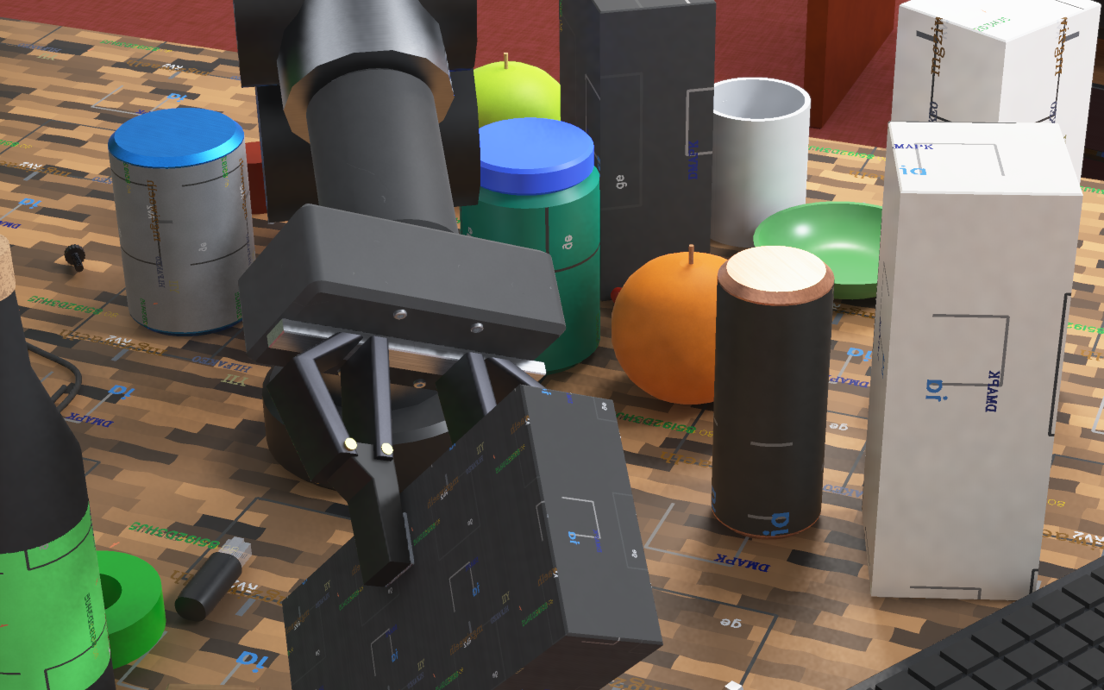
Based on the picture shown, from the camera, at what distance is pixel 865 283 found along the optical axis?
1.198 metres

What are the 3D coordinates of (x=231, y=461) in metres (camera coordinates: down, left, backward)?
(0.059, 0.162, -1.093)

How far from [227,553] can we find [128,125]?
0.298m

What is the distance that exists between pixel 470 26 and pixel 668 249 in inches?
13.90

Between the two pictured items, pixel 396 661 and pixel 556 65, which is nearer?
pixel 396 661

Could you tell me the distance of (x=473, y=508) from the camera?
2.426 feet

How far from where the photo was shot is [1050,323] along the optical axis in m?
0.909

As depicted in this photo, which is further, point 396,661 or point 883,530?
point 883,530

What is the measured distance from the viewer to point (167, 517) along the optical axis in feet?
3.446

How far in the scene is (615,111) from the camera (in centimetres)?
117.7

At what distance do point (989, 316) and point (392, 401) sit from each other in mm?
308

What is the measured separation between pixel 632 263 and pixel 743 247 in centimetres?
9.5

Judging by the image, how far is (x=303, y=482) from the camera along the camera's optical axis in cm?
107.5

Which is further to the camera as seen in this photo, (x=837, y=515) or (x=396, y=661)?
(x=837, y=515)

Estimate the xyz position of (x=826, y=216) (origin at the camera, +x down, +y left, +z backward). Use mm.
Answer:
(-76, -164, -1286)

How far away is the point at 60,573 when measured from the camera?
84.1cm

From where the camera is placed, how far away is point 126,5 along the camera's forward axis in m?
3.648
